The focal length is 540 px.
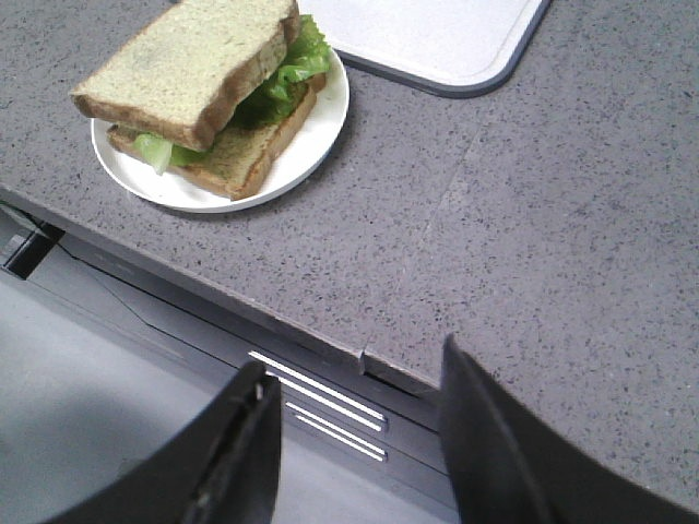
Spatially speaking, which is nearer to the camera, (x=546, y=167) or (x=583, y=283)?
(x=583, y=283)

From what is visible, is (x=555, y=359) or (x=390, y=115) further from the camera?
(x=390, y=115)

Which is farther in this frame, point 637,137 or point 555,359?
point 637,137

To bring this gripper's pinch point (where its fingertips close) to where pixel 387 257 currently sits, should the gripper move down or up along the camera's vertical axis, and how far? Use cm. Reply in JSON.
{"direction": "up", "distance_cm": 2.7}

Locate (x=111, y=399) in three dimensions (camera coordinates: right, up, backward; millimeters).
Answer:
(-526, -337, -1219)

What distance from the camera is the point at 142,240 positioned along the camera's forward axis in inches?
13.93

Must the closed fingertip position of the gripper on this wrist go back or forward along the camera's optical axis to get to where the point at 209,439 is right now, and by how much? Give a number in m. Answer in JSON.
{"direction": "back", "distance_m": 0.035}

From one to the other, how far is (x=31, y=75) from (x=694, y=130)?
0.498m

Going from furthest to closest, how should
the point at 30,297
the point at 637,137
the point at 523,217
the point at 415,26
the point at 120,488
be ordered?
the point at 30,297 → the point at 415,26 → the point at 637,137 → the point at 523,217 → the point at 120,488

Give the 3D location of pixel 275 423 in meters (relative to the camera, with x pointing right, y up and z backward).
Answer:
(-0.014, -0.035, -0.108)

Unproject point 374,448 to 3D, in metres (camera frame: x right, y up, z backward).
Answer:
(0.039, -0.279, -0.757)

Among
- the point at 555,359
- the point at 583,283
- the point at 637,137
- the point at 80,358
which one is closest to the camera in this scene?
the point at 555,359

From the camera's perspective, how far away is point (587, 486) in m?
0.066

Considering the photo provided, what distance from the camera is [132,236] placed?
1.169ft

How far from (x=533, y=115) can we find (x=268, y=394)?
34.2cm

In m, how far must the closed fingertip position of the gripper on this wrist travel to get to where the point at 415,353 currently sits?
0.195

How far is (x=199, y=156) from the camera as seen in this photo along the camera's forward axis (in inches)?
13.93

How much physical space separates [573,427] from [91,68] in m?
0.430

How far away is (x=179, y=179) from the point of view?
0.371 meters

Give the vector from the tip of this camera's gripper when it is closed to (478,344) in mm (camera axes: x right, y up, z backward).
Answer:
(73, -22, -190)

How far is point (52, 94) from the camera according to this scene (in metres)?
0.425

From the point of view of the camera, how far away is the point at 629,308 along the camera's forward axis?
312mm

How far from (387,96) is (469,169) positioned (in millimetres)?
88

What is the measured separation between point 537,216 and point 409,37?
0.178 metres

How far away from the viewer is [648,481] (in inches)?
10.57

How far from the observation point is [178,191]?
0.365 meters

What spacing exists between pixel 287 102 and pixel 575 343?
0.233m
